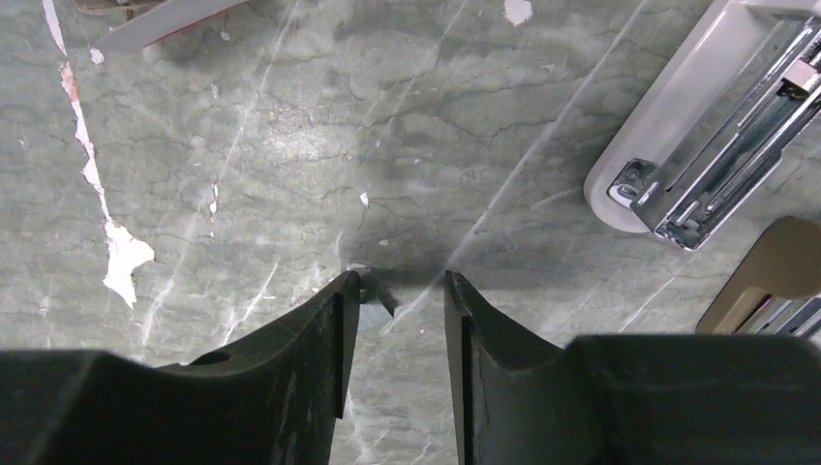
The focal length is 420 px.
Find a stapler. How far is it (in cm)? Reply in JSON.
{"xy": [725, 108], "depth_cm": 9.8}
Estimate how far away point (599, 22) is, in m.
0.108
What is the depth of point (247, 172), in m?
0.130
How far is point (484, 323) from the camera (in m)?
0.094
